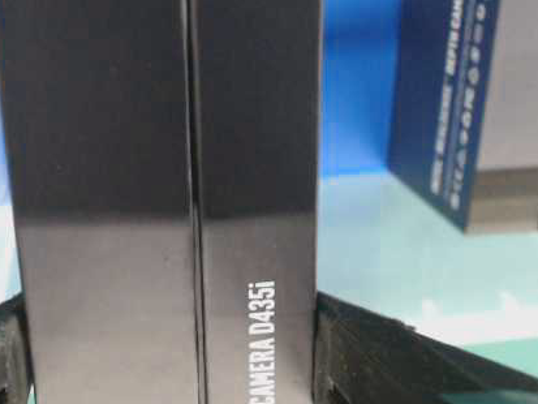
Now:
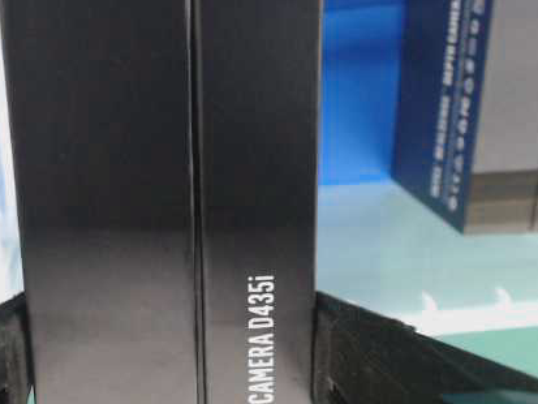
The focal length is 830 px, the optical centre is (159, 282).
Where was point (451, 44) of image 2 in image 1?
[454, 30]
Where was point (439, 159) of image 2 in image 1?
[440, 153]
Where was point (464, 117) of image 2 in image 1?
[468, 110]
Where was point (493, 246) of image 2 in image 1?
[497, 248]
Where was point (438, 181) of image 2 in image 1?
[439, 176]
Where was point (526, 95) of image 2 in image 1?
[536, 87]
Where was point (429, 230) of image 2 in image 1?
[428, 228]
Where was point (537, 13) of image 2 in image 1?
out of view
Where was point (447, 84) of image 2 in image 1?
[449, 73]
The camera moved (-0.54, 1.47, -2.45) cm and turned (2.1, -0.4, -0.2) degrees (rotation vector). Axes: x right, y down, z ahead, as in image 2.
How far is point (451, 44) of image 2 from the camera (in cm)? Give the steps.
Same point in image 1: (454, 30)
Lens distortion: small
Corrected for the turn = (454, 30) rotated by (-2.1, 0.4, 0.2) degrees = (458, 63)
Disparity in y = 63 - 44 = 19 px
Pixels from centre = 63 - 282 = -219 px
Depth = (focal length × move down - pixels from centre × move ahead) / disparity = (830 × 1.47 - (-219) × (-2.45)) / 19 = (1220.1 - 536.55) / 19 = 683.55 / 19 = 36.0 cm
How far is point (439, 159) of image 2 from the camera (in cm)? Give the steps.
Same point in image 1: (440, 153)
Lens distortion: small
Corrected for the turn = (440, 153) rotated by (-2.1, 0.4, 0.2) degrees = (445, 185)
Disparity in y = 185 - 159 = 26 px
Pixels from centre = 185 - 282 = -97 px
Depth = (focal length × move down - pixels from centre × move ahead) / disparity = (830 × 1.47 - (-97) × (-2.45)) / 26 = (1220.1 - 237.65) / 26 = 982.45 / 26 = 37.8 cm
